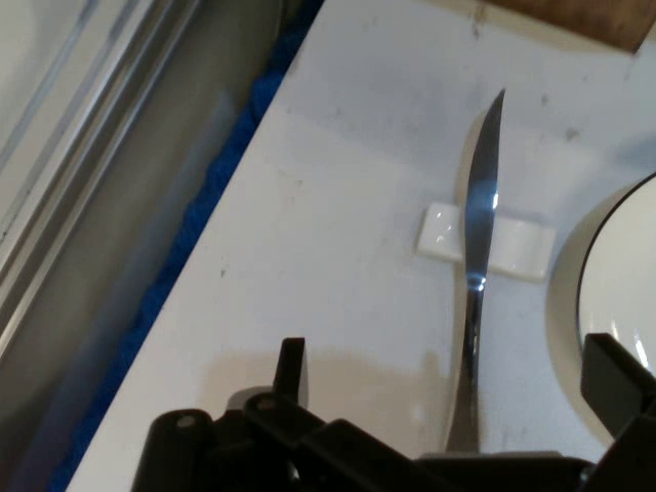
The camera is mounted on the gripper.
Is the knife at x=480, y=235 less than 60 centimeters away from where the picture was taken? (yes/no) yes
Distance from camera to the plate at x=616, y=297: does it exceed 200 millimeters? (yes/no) yes
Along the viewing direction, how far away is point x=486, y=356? about 36.1 centimeters
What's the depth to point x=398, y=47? about 41.2 centimeters
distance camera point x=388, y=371 about 37.1 centimeters
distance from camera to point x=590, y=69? about 38.3 centimeters
